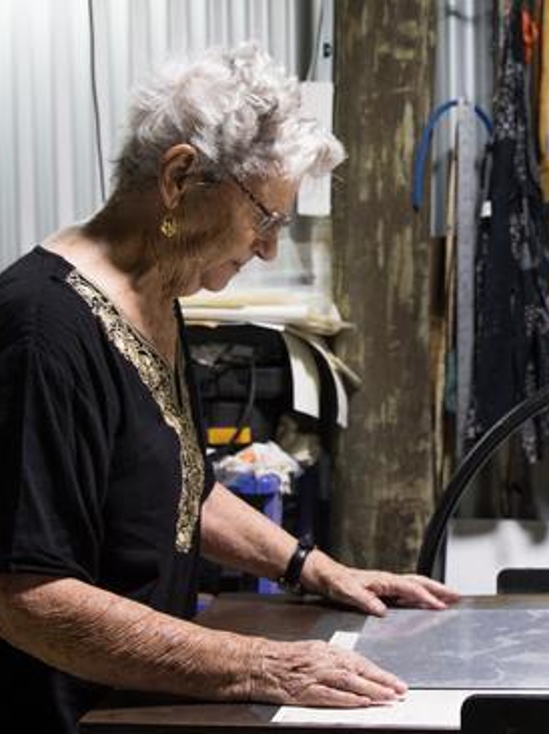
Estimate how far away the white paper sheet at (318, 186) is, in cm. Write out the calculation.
Endpoints: (317, 80), (313, 217)
True size ≈ 31.1 cm
Size in pixels = sqrt((317 - 313)^2 + (217 - 80)^2) = 137 px
Focal length ≈ 1340 px
Depth = focal length * true size / size in pixels = 1340 * 31.1 / 137 = 304.2 cm
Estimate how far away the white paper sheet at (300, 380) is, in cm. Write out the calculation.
Endpoints: (294, 332), (305, 415)
True size ≈ 18.2 cm
Size in pixels = sqrt((305 - 294)^2 + (415 - 332)^2) = 84 px
Depth = focal length * true size / size in pixels = 1340 * 18.2 / 84 = 290.3 cm
